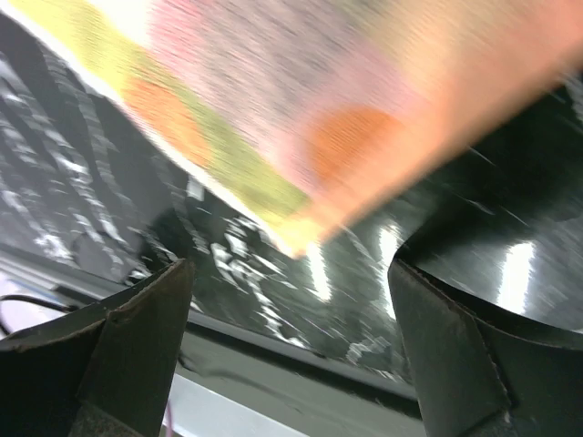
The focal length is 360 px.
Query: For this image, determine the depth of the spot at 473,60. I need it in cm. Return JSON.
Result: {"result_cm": 9.1}
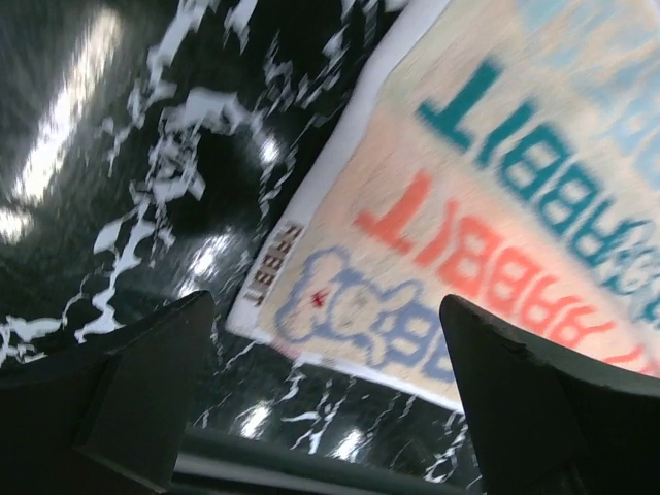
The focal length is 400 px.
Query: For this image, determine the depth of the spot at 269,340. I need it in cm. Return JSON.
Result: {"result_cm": 21.3}
